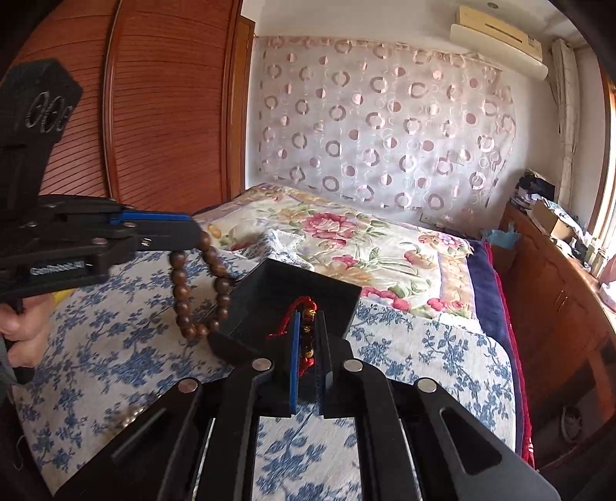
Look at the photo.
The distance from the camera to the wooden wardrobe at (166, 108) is 0.74 meters.
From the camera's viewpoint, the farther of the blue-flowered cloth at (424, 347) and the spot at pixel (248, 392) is the blue-flowered cloth at (424, 347).
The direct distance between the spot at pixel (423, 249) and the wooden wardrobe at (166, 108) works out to 1.36 meters.
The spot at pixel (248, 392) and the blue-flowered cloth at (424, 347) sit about 0.26 meters from each other.
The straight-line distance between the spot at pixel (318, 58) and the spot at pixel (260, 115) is 0.78 meters.
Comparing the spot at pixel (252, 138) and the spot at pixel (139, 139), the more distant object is the spot at pixel (252, 138).
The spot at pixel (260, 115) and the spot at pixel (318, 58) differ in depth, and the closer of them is the spot at pixel (318, 58).
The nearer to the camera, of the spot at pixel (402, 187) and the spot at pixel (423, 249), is the spot at pixel (423, 249).
